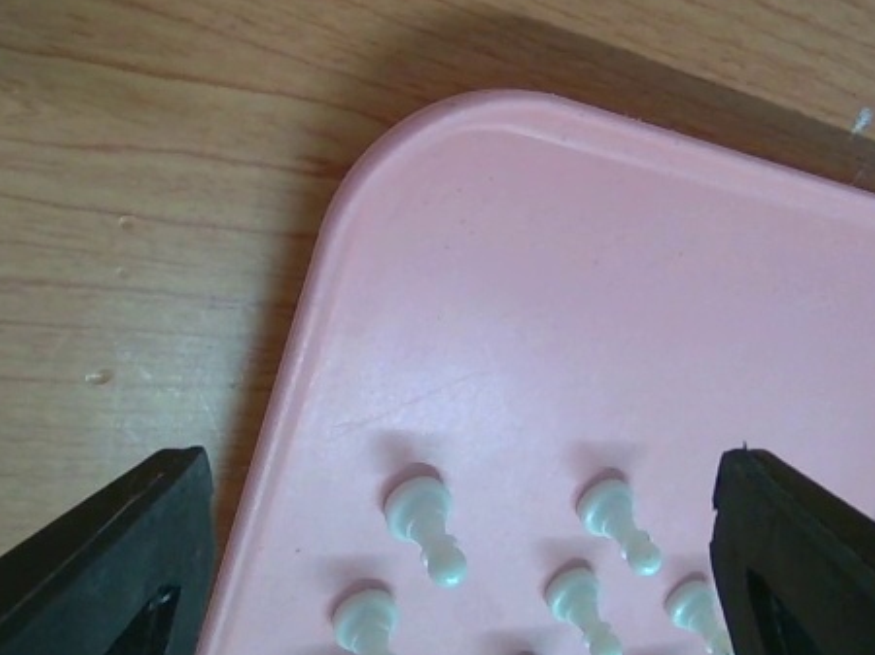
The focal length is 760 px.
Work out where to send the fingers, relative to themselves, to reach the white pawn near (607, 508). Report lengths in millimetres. right: 36, down: 75, forward: 72
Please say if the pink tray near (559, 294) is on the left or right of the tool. right
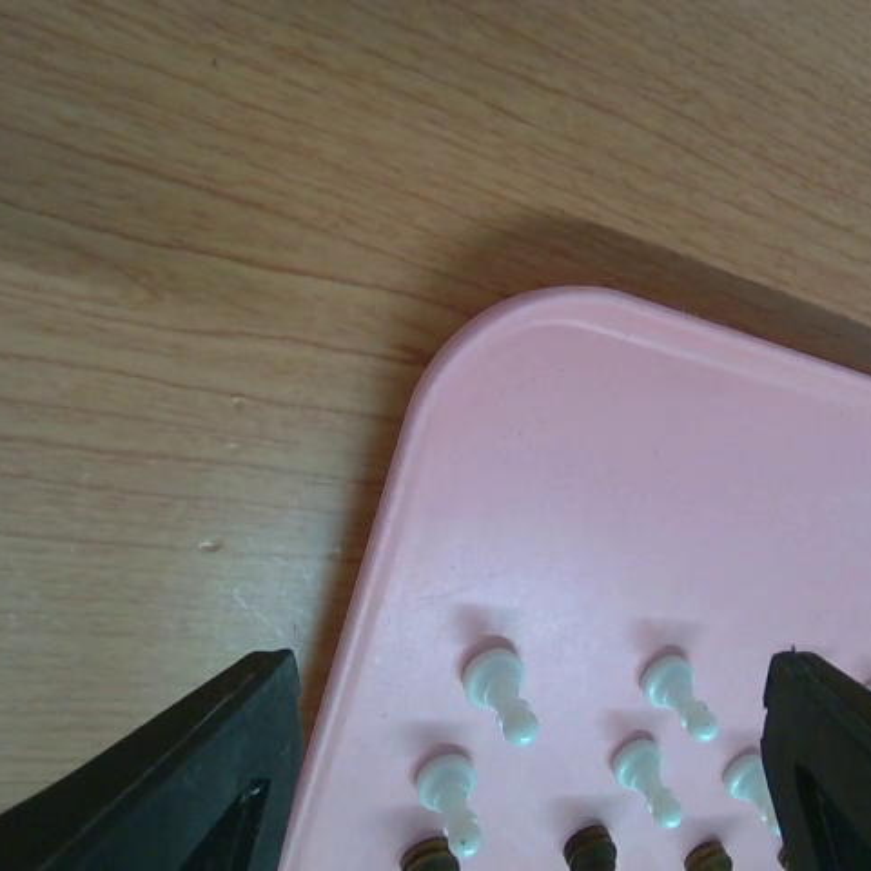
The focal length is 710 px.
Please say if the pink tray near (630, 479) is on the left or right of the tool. right
